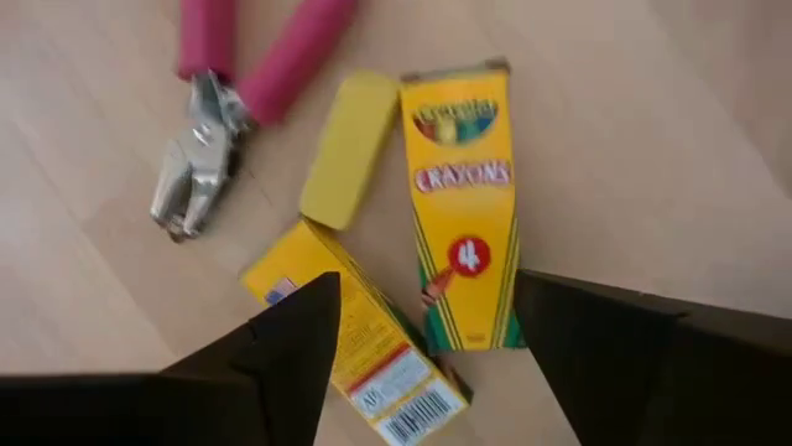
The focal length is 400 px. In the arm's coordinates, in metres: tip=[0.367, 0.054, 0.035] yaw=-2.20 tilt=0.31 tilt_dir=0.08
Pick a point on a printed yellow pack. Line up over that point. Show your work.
Printed yellow pack: pixel (454, 104)
Going straight down, the gripper lands at: (443, 264)
Error right in the image ≈ 0.003 m
Error up in the image ≈ 0.054 m
Image right, in the arm's axes = (cos(yaw), sin(yaw)) = (cos(-2.20), sin(-2.20)) = (-0.589, -0.808)
Image up, in the arm's axes = (-sin(yaw), cos(yaw)) = (0.808, -0.589)
Move = error right × image right + error up × image up = 0.003 × (-0.589, -0.808) + 0.054 × (0.808, -0.589) = (0.042, -0.034) m
New position = tip + move = (0.367, 0.054) + (0.042, -0.034) = (0.409, 0.020) m
Length of the move = √(0.042² + (-0.034)²) = 0.054 m
Lined up before moving (within 0.02 m)? 0.054 ≥ 0.02, so no
